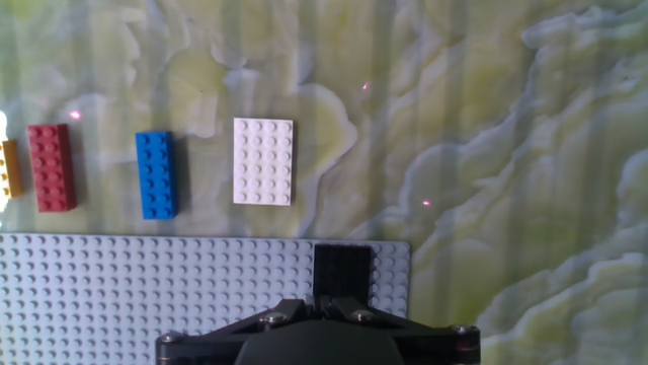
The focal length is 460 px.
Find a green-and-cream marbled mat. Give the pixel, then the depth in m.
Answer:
(486,151), 0.255 m

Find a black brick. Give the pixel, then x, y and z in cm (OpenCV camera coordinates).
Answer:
[341, 272], at (0.8, 5.4, 26.1)

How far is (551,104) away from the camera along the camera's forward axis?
0.823ft

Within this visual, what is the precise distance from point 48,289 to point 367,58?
225mm

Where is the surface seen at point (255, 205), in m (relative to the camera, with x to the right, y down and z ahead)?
(-0.041, 0.015, 0.261)

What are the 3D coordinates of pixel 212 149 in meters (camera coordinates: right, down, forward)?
(-0.064, -0.016, 0.255)

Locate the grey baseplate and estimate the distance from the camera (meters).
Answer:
[123,289], 0.267 meters

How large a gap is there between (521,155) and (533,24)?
70 mm

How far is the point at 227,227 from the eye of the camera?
0.263 m

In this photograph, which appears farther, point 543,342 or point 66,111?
point 543,342

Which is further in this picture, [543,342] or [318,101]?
[543,342]

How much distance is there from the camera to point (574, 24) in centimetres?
24.3

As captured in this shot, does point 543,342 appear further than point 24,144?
Yes

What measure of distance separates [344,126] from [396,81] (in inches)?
1.45

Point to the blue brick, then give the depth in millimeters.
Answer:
(155, 175), 246 millimeters

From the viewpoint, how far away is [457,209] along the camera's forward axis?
0.261 m

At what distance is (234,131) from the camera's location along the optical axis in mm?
250

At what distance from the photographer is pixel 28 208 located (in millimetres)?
259

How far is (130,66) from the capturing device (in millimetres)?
246

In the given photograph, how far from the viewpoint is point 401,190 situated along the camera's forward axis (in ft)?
0.851

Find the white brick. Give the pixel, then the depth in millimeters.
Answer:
(263, 160), 252 millimeters

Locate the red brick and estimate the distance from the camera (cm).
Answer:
(50, 166), 24.6 cm

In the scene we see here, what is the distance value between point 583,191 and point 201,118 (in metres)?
0.218
